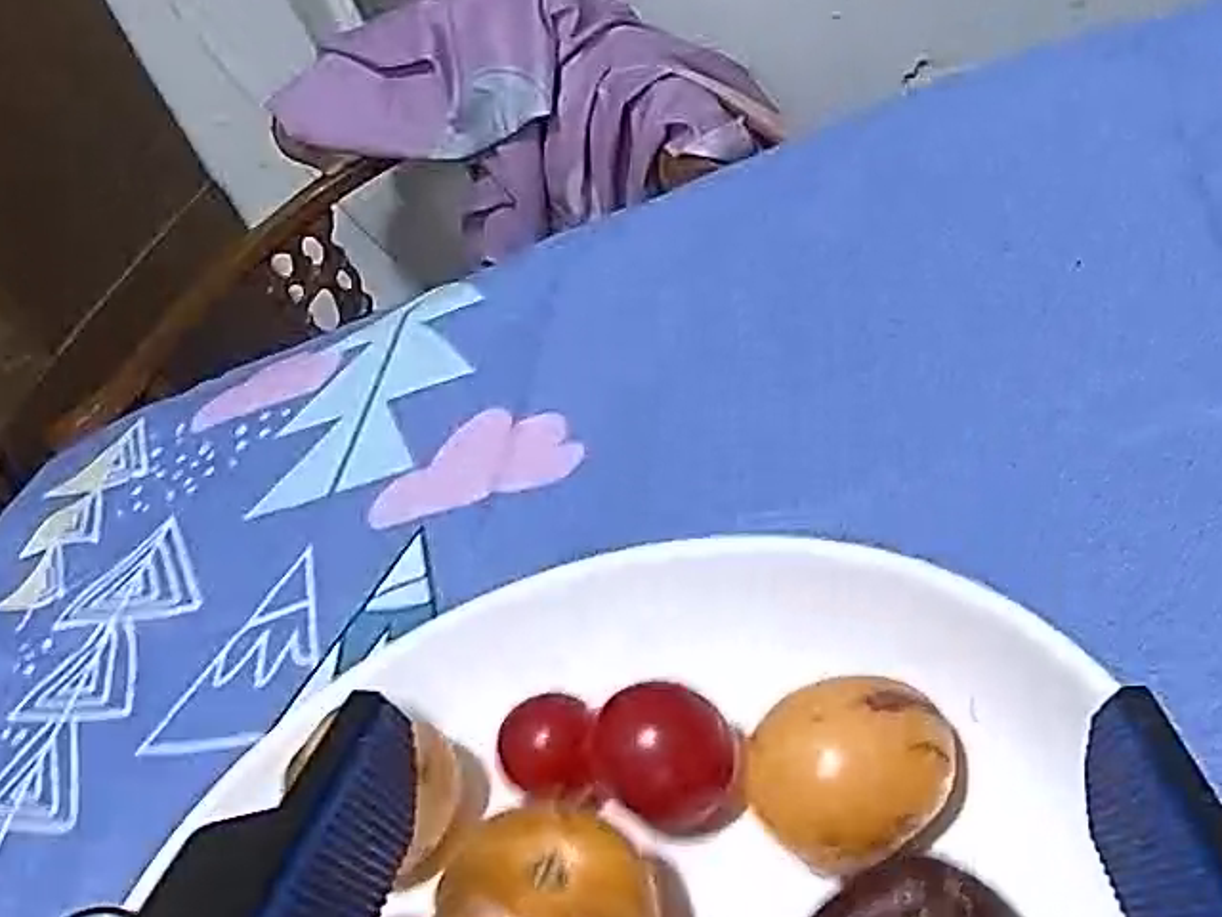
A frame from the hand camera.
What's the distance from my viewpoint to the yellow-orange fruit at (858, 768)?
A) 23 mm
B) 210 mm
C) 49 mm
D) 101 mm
B) 210 mm
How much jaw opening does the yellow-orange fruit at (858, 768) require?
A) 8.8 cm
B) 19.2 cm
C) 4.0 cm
C) 4.0 cm
